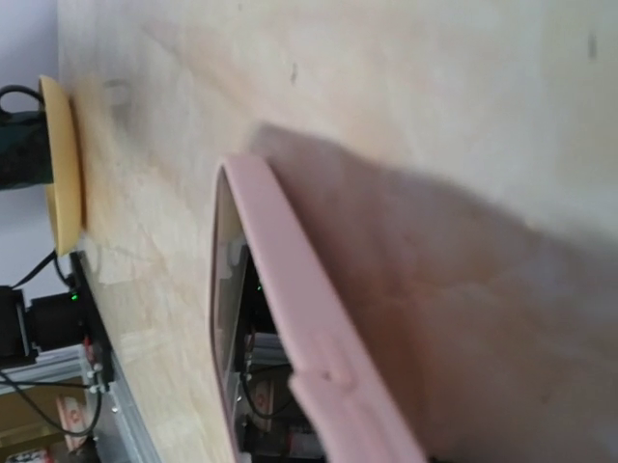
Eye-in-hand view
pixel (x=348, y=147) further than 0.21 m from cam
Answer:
No
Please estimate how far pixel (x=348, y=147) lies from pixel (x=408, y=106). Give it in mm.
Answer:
I'd say 20 mm.
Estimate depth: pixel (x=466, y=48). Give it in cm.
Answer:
Approximately 7.4 cm.
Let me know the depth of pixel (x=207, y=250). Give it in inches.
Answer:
It's about 7.3 in away.
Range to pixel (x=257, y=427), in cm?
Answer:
12.2 cm from the camera.
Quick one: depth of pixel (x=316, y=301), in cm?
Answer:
Roughly 7.8 cm from the viewpoint.
